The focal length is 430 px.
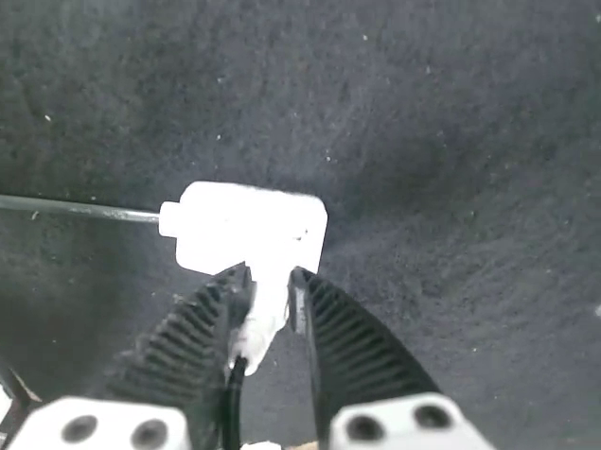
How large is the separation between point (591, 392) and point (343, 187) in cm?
17.7

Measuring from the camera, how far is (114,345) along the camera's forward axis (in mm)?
209

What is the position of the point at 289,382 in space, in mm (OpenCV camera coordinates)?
(-6, 81, 221)

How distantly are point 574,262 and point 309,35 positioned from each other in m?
0.13

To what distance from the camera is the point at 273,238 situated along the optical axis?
0.462 ft

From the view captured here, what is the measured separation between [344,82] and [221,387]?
87 mm

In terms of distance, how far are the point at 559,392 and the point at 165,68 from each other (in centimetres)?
23.2

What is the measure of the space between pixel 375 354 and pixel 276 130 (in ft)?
0.25

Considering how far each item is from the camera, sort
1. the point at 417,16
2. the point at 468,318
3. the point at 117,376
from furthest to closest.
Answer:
the point at 468,318 → the point at 417,16 → the point at 117,376

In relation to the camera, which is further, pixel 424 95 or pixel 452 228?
pixel 452 228

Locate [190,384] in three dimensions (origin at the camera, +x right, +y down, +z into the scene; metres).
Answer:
(-0.022, 0.031, 0.085)

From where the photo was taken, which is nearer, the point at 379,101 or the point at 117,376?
the point at 117,376

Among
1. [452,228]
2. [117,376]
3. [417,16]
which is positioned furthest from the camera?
[452,228]

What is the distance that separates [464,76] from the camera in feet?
0.40

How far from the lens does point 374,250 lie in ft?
0.54

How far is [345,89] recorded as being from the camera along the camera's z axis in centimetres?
12.6

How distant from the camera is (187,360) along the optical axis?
0.09m

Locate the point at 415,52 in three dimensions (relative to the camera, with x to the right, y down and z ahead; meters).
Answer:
(0.032, -0.047, 0.118)

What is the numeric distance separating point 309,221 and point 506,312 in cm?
10.1

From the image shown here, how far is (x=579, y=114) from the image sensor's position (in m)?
0.13

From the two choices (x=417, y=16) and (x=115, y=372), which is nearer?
(x=115, y=372)

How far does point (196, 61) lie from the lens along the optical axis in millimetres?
123

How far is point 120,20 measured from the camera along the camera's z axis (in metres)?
0.12
